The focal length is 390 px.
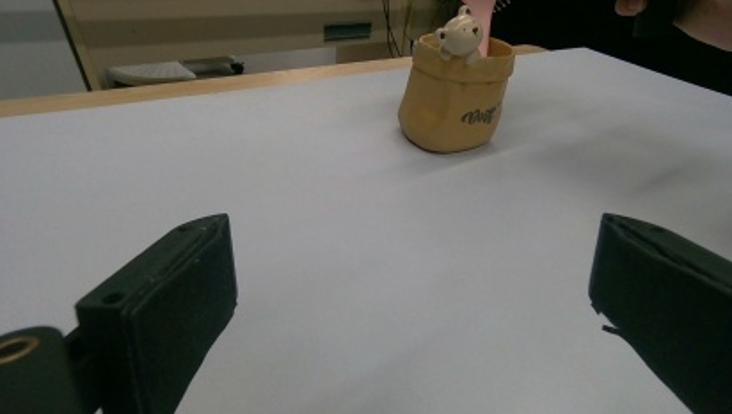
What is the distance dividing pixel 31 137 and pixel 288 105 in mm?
199

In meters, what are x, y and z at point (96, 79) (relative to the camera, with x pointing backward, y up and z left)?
(-1.194, 0.397, 0.835)

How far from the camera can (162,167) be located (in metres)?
0.270

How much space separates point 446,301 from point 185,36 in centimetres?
140.6

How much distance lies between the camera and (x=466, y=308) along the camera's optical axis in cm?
19.3

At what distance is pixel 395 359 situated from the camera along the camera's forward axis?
0.552 feet

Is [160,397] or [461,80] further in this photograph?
[461,80]

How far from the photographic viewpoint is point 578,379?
16.6 cm

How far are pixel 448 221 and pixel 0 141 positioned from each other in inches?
12.81

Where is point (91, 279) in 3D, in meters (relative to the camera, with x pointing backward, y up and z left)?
(-0.189, -0.036, 0.135)

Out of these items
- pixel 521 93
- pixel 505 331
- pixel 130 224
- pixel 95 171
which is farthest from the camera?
pixel 521 93

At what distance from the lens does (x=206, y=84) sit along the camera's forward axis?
1.449 ft

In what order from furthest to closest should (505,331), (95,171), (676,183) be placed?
(676,183) → (95,171) → (505,331)

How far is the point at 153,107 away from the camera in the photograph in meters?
0.344

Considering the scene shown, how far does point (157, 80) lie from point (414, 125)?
69.33 inches

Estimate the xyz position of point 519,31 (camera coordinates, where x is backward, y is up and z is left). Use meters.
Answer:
(-1.316, 0.607, -0.530)

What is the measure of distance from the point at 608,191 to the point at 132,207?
33.2 cm

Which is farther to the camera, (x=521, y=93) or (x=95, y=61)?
(x=95, y=61)

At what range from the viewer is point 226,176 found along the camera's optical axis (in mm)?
267

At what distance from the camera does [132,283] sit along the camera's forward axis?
0.200ft

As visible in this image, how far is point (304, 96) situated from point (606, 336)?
32.0 cm

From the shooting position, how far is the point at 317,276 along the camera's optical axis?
0.203 metres

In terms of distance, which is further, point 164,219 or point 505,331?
point 164,219
